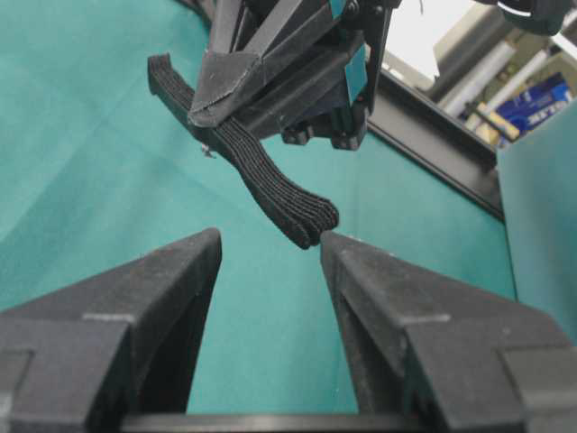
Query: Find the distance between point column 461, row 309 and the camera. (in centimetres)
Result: About 9.4 centimetres
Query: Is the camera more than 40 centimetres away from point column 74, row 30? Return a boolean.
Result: True
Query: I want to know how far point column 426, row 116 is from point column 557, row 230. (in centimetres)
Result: About 27.7 centimetres
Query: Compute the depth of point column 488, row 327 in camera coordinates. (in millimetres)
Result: About 87 millimetres
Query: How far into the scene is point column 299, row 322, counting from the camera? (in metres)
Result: About 0.437 metres
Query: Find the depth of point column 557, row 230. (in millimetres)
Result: About 639 millimetres
